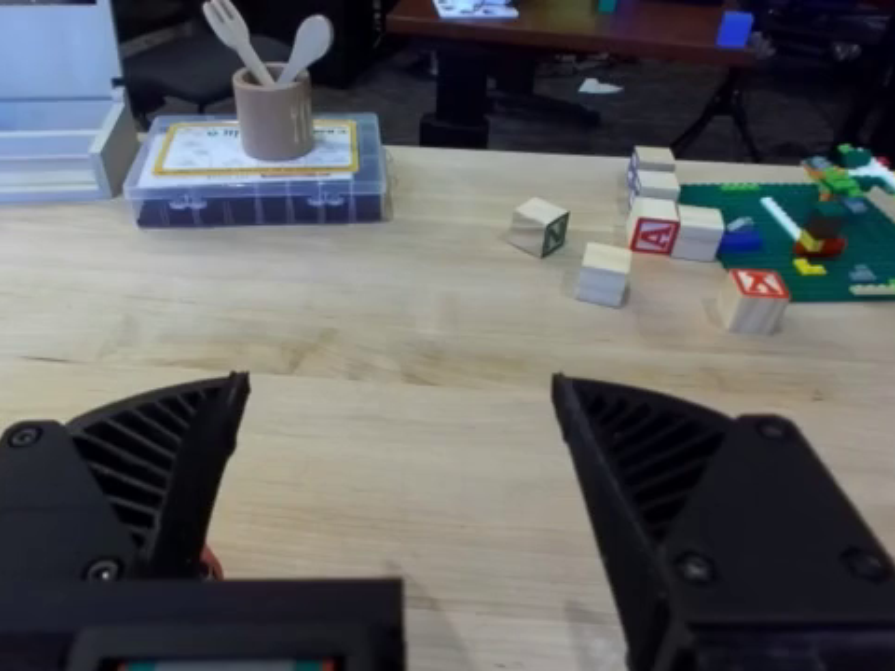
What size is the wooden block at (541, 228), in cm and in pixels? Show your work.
Real size ≈ 4.0 cm
Opposite edges: (513, 217), (564, 238)
Apparent size = √((564 − 513)² + (238 − 217)²) = 55 px
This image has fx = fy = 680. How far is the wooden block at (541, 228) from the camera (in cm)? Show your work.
Distance from the camera = focal length × real size / apparent size = 680 × 4.0 / 55 = 49.5 cm
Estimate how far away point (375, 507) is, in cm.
33.8
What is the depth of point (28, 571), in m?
0.107
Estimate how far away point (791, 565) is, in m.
0.105
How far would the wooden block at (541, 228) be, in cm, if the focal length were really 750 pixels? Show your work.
Distance from the camera = focal length × real size / apparent size = 750 × 4.0 / 55 = 54.5 cm
